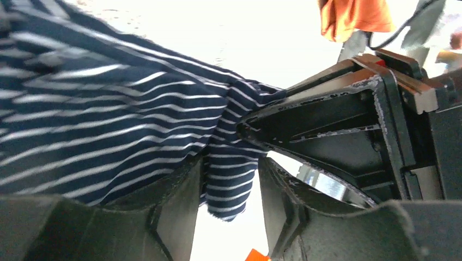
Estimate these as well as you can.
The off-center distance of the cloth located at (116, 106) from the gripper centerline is 4.7 centimeters to the left.
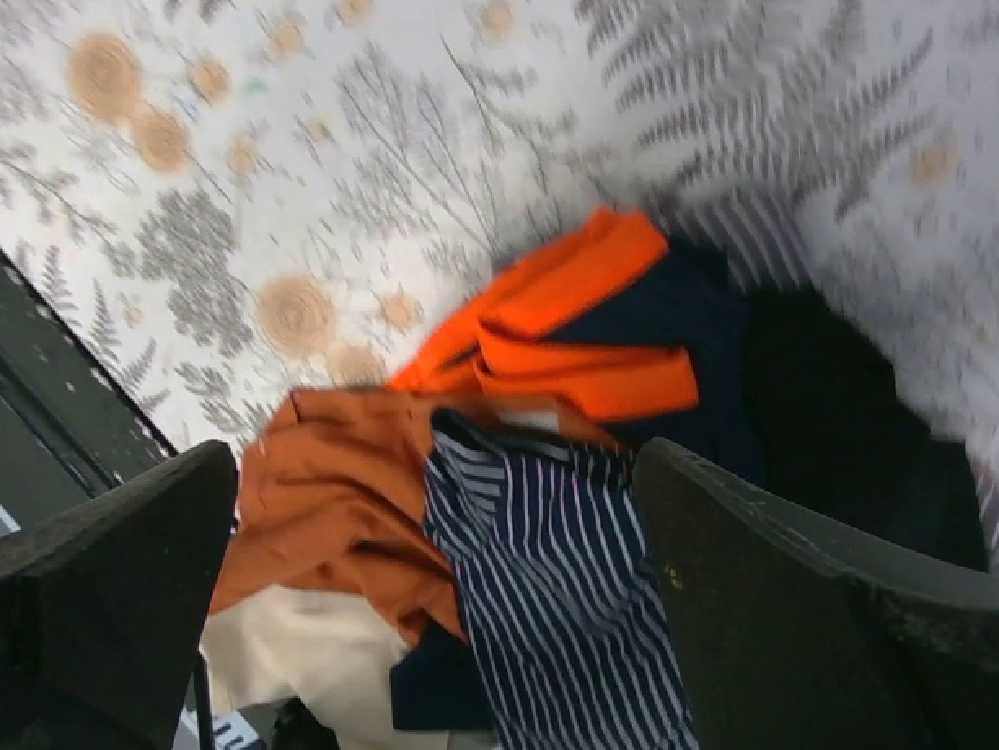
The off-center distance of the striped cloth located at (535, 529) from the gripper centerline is 3.7 centimeters to the right.
